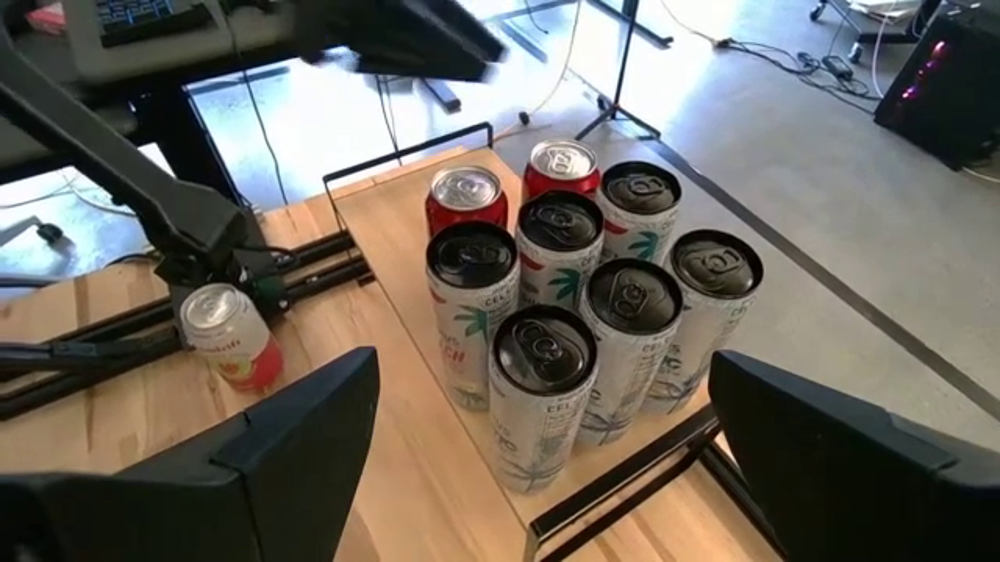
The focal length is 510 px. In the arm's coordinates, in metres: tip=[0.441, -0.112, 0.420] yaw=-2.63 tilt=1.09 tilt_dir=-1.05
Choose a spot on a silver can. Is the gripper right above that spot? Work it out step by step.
Silver can: at (716, 266)
Going straight down, the gripper lands: below the picture
Gap right in the picture: about 0.109 m
Gap up in the picture: about 0.149 m
Picture right, in the arm's axes = (cos(yaw), sin(yaw)) = (cos(-2.63), sin(-2.63)) = (-0.872, -0.490)
Picture up, in the arm's axes = (-sin(yaw), cos(yaw)) = (0.490, -0.872)
Move = gap right * picture right + gap up * picture up = 0.109 * (-0.872, -0.490) + 0.149 * (0.490, -0.872) = (-0.022, -0.183) m
Goal = tip + move = (0.441, -0.112) + (-0.022, -0.183) = (0.419, -0.295) m
Length of the move = sqrt((-0.022)^2 + (-0.183)^2) = 0.184 m
Lined up (within 0.02 m)? 0.184 >= 0.02, so no
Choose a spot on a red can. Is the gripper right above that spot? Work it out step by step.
Red can: at (466, 197)
Going straight down, the gripper lands: below the picture
Gap right in the picture: about -0.047 m
Gap up in the picture: about 0.243 m
Picture right, in the arm's axes = (cos(yaw), sin(yaw)) = (cos(-2.63), sin(-2.63)) = (-0.872, -0.490)
Picture up, in the arm's axes = (-sin(yaw), cos(yaw)) = (0.490, -0.872)
Move = gap right * picture right + gap up * picture up = -0.047 * (-0.872, -0.490) + 0.243 * (0.490, -0.872) = (0.160, -0.189) m
Goal = tip + move = (0.441, -0.112) + (0.160, -0.189) = (0.601, -0.301) m
Length of the move = sqrt(0.160^2 + (-0.189)^2) = 0.248 m
Lined up (within 0.02 m)? 0.248 >= 0.02, so no
